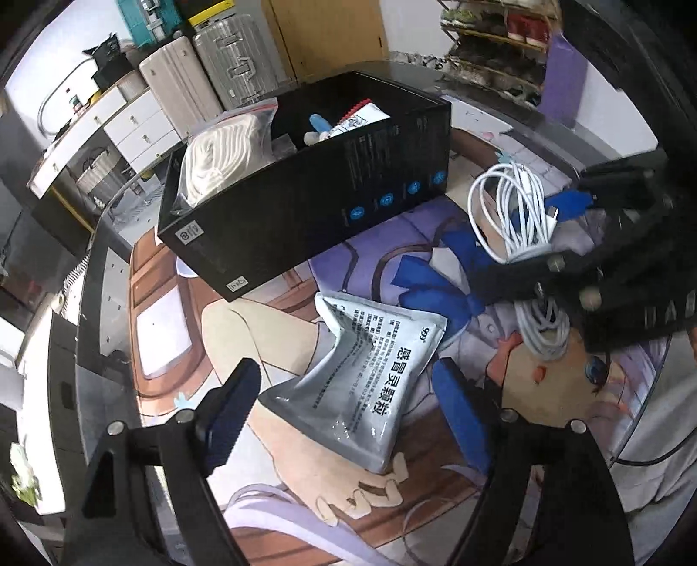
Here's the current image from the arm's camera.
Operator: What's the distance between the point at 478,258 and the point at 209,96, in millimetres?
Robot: 1616 mm
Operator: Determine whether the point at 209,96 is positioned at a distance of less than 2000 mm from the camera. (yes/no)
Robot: yes
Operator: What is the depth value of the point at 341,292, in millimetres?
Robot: 157 mm
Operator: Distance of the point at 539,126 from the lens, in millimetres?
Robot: 219 mm
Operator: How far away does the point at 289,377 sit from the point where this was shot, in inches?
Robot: 5.4 in
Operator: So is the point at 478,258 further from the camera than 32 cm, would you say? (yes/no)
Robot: no
